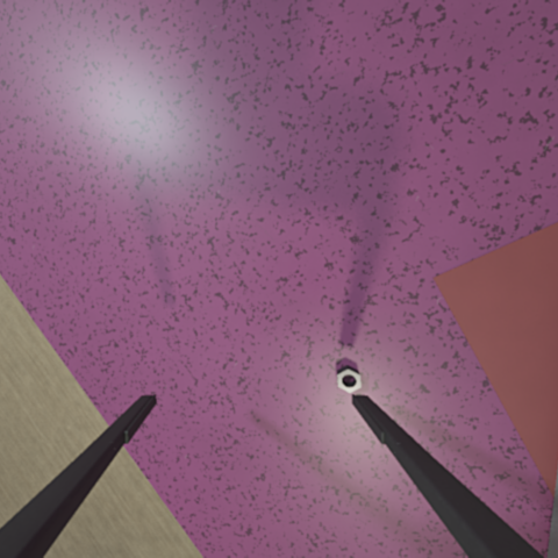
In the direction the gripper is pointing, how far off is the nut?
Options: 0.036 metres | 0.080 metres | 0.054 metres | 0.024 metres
0.024 metres
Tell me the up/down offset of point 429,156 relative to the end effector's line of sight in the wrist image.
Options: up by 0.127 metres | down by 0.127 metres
up by 0.127 metres
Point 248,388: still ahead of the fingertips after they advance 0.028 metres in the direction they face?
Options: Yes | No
Yes
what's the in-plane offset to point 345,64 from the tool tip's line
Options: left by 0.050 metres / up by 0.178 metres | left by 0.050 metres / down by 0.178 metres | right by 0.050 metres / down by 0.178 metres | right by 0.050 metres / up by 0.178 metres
right by 0.050 metres / up by 0.178 metres
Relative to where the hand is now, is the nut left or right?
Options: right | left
right
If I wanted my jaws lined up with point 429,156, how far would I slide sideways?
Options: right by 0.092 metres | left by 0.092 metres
right by 0.092 metres
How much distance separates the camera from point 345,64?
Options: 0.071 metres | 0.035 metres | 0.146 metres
0.146 metres
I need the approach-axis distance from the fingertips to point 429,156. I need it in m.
0.008 metres
